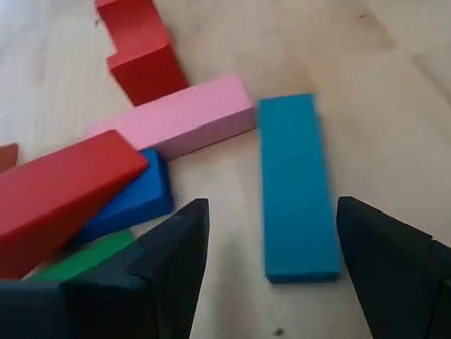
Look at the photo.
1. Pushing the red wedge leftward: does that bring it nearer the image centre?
no
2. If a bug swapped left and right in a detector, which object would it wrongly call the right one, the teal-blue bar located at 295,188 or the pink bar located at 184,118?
the pink bar
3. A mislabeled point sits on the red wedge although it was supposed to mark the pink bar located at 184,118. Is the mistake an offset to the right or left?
left
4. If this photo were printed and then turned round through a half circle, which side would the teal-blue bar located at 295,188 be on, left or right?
left
